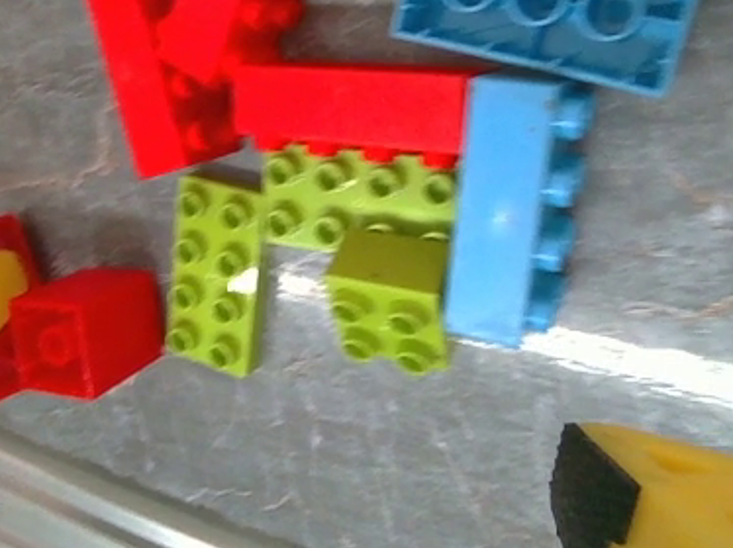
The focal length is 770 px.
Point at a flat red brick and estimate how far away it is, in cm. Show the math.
Pixel: (347, 108)
Endpoints: (350, 147), (353, 66)
Size in pixels = √((353 - 350)² + (147 - 66)²) = 81 px
Physical size ≈ 2.0 cm
Depth = focal length · physical size / size in pixels = 770 · 2.0 / 81 = 19.0 cm
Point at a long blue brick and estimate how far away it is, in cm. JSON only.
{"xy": [553, 0], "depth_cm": 17.7}
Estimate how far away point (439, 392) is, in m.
0.228
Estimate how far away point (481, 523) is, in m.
0.229
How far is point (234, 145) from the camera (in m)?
0.240
